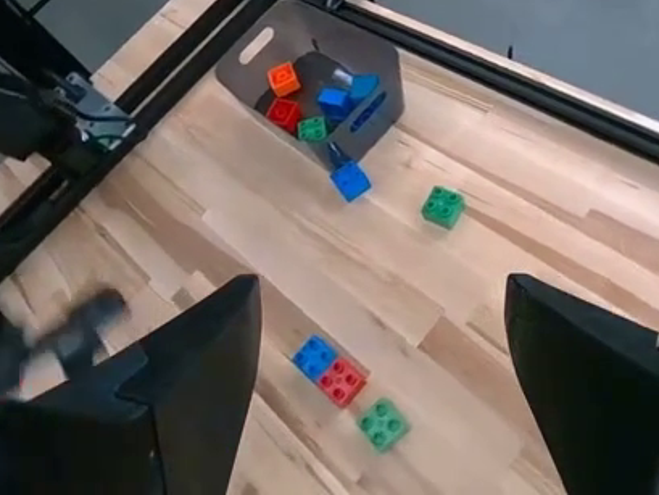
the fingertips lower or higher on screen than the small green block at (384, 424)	higher
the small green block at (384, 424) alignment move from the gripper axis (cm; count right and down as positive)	2.8, 27.3
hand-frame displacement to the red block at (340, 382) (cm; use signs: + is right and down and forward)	-0.9, 26.1, 29.2
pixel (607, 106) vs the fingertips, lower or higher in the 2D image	higher
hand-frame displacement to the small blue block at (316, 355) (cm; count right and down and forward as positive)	-3.1, 24.6, 31.2
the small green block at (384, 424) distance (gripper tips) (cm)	37.4
